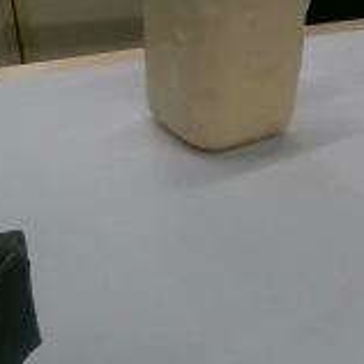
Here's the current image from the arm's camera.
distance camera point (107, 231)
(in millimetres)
247 millimetres
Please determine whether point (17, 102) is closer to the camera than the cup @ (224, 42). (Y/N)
N
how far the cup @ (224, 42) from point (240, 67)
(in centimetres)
1.9 centimetres
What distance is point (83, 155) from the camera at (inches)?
12.4 inches
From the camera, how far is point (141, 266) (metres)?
0.225 metres
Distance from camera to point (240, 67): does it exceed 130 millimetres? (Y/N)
Y
